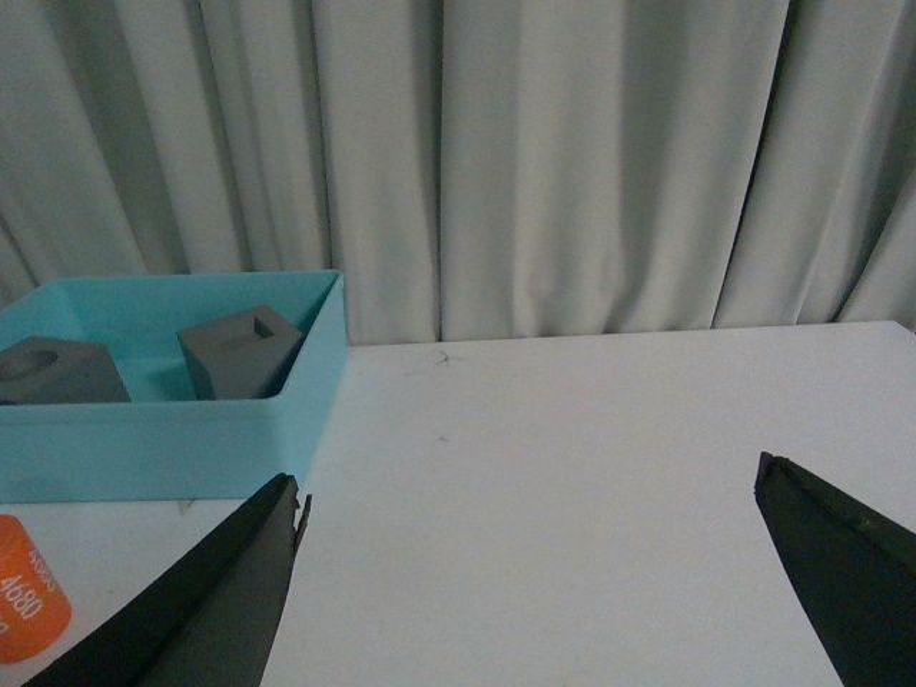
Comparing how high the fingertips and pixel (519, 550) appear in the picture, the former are higher.
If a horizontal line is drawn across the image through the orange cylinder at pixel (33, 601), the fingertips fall above it.
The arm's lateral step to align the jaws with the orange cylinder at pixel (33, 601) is 26.4 centimeters left.
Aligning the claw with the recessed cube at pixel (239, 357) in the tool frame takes 19.8 centimeters left and 18.1 centimeters down.
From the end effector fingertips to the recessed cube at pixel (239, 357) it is 43.7 centimeters.
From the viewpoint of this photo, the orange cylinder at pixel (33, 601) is 33.9 centimeters away.
